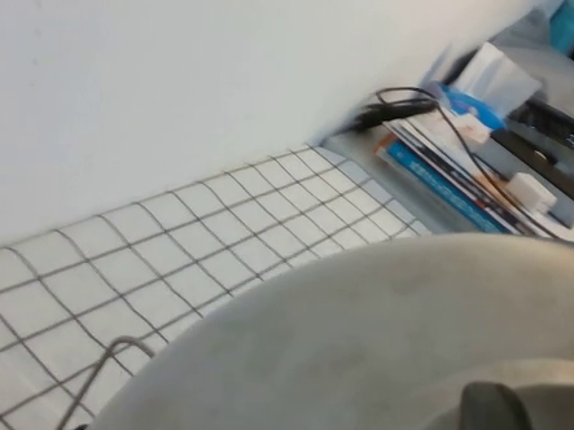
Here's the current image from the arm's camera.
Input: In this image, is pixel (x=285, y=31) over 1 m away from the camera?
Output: no
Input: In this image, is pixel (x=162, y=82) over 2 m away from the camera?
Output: no
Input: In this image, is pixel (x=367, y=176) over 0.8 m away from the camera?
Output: yes
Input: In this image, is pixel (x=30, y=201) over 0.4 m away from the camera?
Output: yes
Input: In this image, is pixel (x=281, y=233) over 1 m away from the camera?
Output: no
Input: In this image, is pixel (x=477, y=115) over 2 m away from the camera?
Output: no
